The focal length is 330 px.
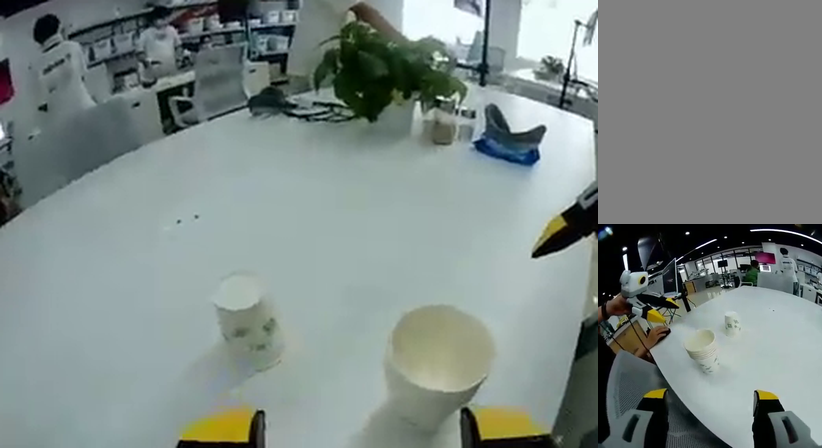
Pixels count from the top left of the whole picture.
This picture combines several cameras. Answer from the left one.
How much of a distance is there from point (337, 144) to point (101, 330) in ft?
2.190

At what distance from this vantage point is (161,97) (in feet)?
8.273

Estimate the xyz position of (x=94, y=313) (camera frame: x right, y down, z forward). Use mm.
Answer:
(-301, 116, 404)

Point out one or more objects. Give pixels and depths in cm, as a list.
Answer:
- big round white table (321,195): 60.2 cm
- leafy green potted plant (385,70): 70.4 cm
- blue cloth (506,145): 69.4 cm

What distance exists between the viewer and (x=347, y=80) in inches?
31.85

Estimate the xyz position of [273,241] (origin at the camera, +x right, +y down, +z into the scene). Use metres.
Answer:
(-0.039, 0.025, 0.500)

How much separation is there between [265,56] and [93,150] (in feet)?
15.858

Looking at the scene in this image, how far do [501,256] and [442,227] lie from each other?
0.107 m

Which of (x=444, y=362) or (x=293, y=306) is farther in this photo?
(x=293, y=306)

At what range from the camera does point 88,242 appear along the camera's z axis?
563mm

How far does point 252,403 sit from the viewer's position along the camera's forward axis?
28.3 cm

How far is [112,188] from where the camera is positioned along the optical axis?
76.7 centimetres

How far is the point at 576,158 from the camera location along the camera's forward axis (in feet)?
2.446

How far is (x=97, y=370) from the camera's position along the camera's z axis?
1.062 ft

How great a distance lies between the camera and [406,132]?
87.1cm

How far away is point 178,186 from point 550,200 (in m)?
0.793

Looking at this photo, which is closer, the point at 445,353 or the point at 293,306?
the point at 445,353

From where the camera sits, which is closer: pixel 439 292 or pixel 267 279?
pixel 439 292
